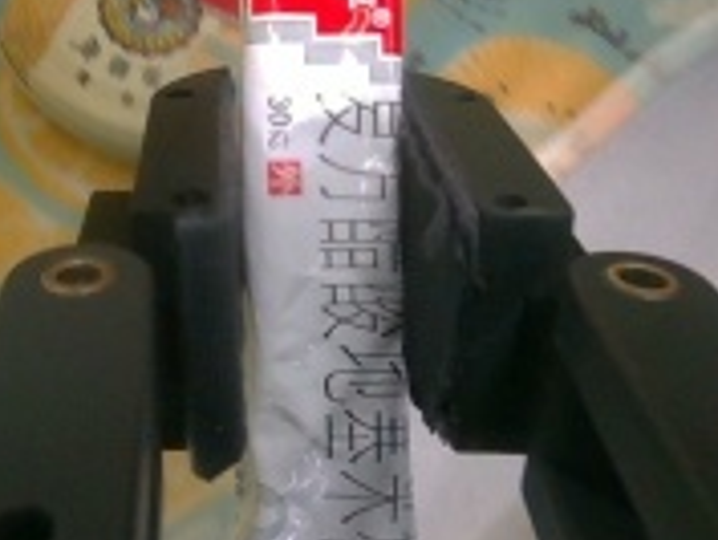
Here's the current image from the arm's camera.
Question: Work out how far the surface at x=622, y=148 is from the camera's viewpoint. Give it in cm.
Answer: 19.7

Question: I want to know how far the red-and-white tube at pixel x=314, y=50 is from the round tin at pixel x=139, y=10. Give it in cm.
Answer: 7.8

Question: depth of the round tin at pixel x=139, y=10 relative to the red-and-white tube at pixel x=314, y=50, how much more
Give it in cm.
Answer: 6.5

